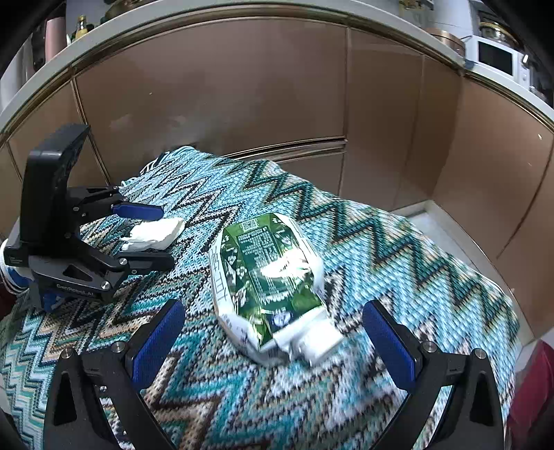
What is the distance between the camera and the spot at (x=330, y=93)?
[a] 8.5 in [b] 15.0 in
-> b
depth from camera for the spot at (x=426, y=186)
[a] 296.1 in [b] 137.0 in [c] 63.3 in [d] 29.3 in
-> d
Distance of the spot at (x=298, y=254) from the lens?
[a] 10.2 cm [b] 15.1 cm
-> b
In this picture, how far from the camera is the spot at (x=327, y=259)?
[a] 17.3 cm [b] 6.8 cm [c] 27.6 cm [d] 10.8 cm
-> a
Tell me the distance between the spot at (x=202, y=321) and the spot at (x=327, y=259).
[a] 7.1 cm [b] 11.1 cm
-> b
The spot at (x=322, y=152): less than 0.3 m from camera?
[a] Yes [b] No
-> b
